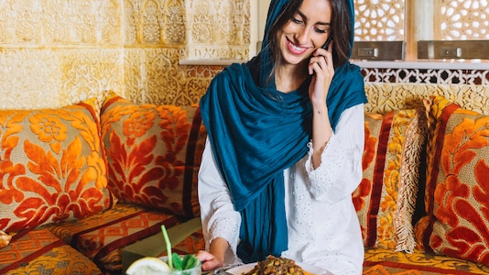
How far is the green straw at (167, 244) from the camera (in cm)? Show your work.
Edges: (163, 224), (172, 269)
Real span: about 7.8 cm
Apparent span = sqrt((172 - 163)^2 + (269 - 224)^2) = 46 px
Focal length: about 570 px
Depth = focal length * real span / apparent span = 570 * 7.8 / 46 = 96.7 cm
